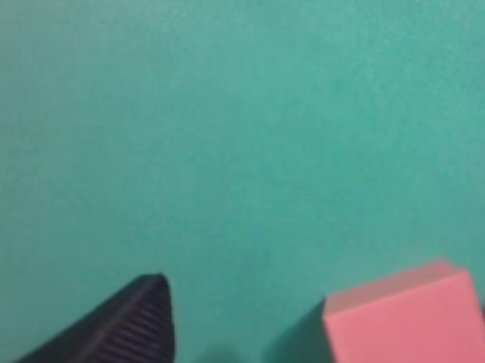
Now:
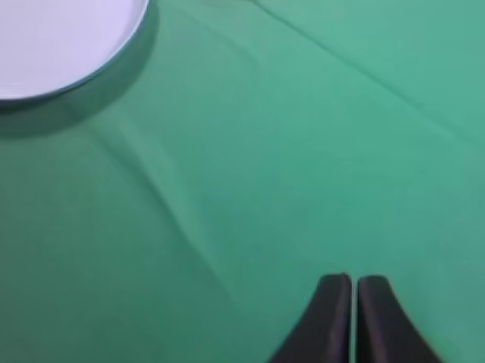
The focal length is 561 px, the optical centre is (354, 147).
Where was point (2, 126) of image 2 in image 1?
out of view
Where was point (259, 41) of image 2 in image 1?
out of view
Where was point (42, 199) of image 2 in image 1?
out of view
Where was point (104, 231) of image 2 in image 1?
out of view
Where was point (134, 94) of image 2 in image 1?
out of view
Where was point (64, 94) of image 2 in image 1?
out of view
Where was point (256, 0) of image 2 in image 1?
out of view
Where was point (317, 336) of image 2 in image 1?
on the gripper
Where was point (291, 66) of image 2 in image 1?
out of view
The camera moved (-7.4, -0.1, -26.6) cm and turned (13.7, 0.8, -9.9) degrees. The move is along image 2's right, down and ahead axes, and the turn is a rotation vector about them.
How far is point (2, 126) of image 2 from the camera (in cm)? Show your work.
Same point in image 1: out of view, so can't triangulate
Depth ≈ 42.4 cm
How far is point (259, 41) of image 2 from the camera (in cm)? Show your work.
Same point in image 1: out of view, so can't triangulate
Depth ≈ 46.2 cm
